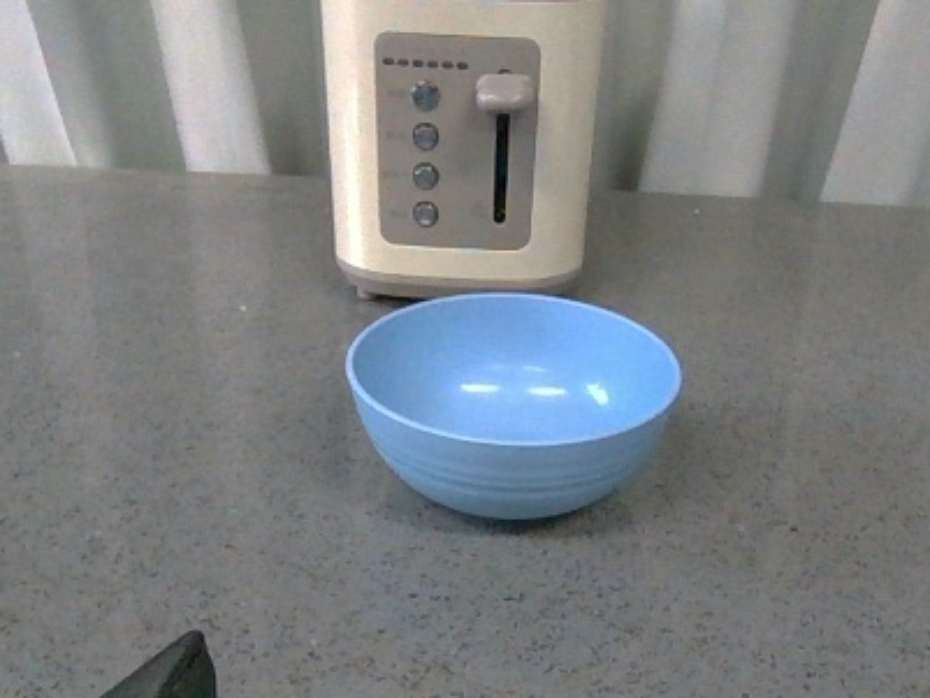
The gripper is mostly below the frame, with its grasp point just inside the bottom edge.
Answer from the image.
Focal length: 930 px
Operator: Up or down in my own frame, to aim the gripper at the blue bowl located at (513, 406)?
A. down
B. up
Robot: A. down
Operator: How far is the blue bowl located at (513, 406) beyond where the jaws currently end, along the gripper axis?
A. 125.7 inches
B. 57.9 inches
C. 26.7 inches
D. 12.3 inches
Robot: D. 12.3 inches
